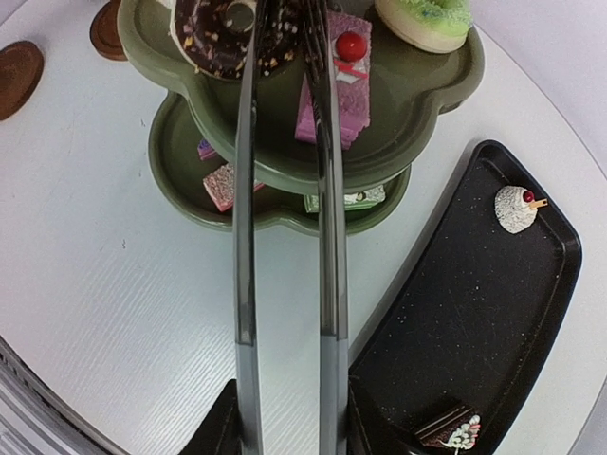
<question>Asked to hand over the left-hand one of the two as seen in the picture, which would you give, the chocolate slice at (446, 431) or the red cherry at (351, 45)? Answer in JSON.</question>
<answer>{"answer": "the red cherry"}</answer>
<question>Suppose a depth sensor read the chocolate slice at (446, 431) as exactly as far away as the red cherry at (351, 45), and the reading for the red cherry at (351, 45) was accurate. Was the reading for the chocolate slice at (446, 431) too high or too low? Answer in JSON.</question>
<answer>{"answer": "too low"}</answer>
<question>Suppose someone rolled the chocolate slice at (446, 431) directly at the red cherry at (351, 45). Would it head toward the right or left of the photo? Answer in JSON.</question>
<answer>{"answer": "left"}</answer>
<question>If the camera moved only as far as the red cherry at (351, 45) is away, would it still fall short of the chocolate slice at (446, 431)? Answer in JSON.</question>
<answer>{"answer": "yes"}</answer>
